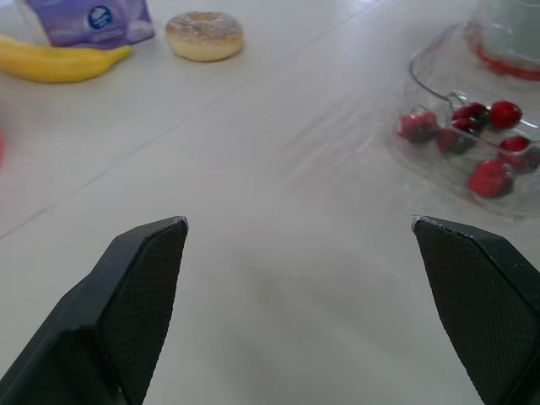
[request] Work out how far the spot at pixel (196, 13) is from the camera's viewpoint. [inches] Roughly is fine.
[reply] 16 in.
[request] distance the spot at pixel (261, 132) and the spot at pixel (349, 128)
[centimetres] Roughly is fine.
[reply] 8 cm.
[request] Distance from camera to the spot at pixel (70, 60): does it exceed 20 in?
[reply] No.
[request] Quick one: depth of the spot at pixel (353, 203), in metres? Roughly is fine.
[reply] 0.26 m.
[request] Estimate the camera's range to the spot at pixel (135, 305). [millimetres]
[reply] 66 mm.
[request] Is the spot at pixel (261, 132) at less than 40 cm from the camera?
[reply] Yes.
